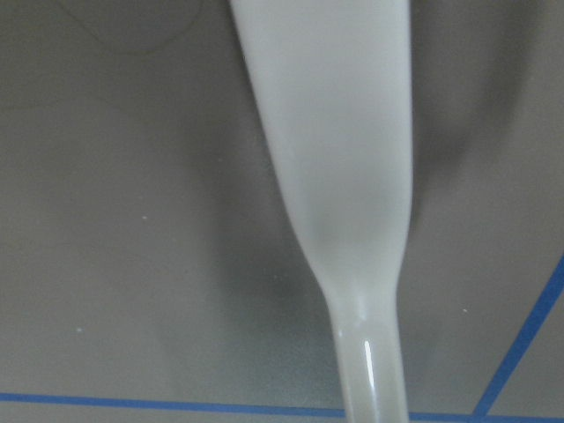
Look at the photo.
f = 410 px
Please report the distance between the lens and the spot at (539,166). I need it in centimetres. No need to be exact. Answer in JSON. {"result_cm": 17}
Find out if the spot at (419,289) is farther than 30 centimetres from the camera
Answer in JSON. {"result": false}
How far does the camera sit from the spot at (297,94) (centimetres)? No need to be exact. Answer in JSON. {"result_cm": 14}
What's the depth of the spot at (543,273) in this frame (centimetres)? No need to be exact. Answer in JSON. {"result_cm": 20}
